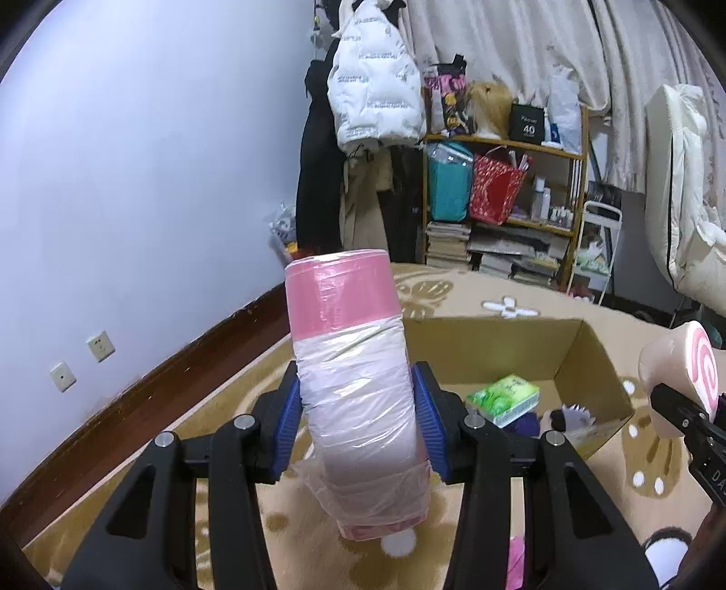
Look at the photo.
Can you tell how far the point at (180,128) is from the camera?
1. 151.8 cm 2. 71.3 cm
2
Can you tell how far the point at (187,221) is from the camera?
1. 38.4 cm 2. 86.8 cm 3. 57.7 cm 4. 130.6 cm
2
Can you tell how far the point at (545,309) is from the camera?
1. 46.6 cm 2. 24.3 cm 3. 12.6 cm
1
Can you tell how far the point at (322,341) is from the camera?
1. 17.6 cm 2. 10.3 cm
2
Can you tell how far the point at (507,409) is from the camera?
1. 24.8 cm 2. 51.7 cm
1
